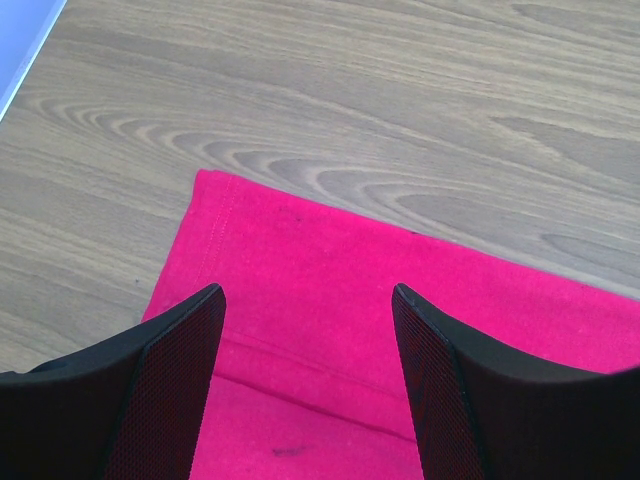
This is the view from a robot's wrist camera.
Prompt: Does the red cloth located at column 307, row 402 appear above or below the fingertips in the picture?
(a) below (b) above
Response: a

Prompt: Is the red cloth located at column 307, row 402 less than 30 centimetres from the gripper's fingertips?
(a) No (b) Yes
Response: b

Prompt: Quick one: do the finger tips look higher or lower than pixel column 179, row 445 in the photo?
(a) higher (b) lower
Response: a

